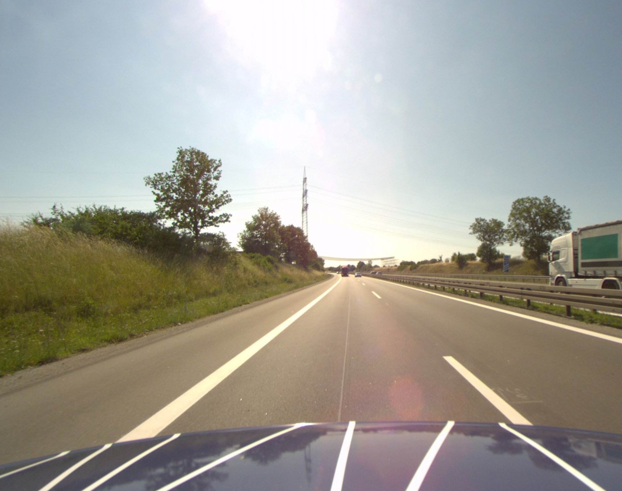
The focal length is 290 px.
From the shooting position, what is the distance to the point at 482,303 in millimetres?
12192

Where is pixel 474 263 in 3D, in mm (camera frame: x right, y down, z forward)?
(33659, 3560, 55417)

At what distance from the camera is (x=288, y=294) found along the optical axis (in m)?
25.1

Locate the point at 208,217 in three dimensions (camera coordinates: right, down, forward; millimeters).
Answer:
(-8890, -2310, 28337)

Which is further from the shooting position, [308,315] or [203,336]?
[308,315]

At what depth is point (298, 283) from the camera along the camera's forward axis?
3860cm

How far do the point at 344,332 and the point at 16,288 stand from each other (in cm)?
932

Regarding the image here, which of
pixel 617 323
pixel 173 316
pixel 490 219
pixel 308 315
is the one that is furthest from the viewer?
pixel 490 219

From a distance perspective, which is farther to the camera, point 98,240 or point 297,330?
point 98,240

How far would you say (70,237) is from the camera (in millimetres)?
15794

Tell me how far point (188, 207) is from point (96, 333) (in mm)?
17410

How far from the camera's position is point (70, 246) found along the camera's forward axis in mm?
15505

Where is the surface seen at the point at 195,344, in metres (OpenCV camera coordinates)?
(-2.81, 2.50, 7.56)

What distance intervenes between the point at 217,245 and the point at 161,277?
9.45 m

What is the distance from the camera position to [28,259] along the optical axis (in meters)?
11.3

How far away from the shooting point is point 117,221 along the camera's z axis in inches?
830

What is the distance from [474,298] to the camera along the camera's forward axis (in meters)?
13.9

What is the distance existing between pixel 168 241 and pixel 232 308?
871 cm

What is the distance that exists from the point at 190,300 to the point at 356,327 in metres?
10.4

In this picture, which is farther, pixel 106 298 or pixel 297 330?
pixel 106 298

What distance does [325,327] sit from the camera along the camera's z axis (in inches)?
349

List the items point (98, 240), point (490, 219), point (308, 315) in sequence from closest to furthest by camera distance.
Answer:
point (308, 315) → point (98, 240) → point (490, 219)

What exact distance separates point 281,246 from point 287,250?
1152 cm
